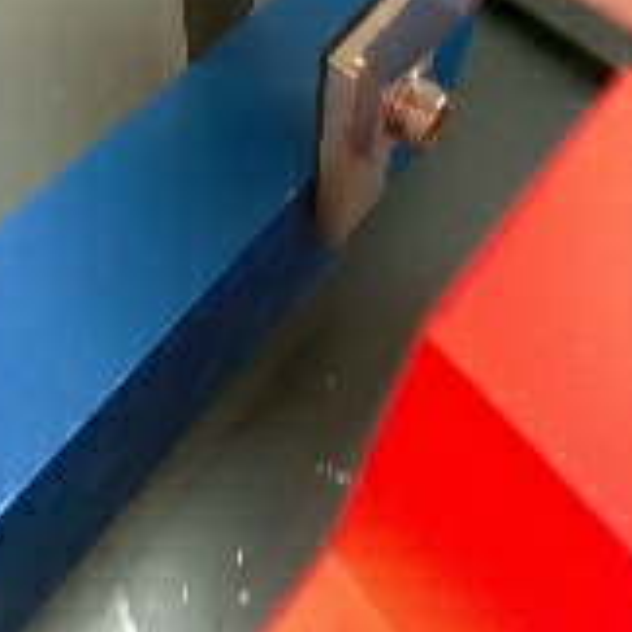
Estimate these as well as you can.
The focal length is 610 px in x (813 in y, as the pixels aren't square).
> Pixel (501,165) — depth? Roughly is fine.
19 cm
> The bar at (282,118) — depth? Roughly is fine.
13 cm
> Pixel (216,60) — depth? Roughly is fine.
14 cm
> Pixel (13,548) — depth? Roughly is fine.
9 cm
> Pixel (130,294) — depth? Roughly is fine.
11 cm
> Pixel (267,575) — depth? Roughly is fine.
13 cm
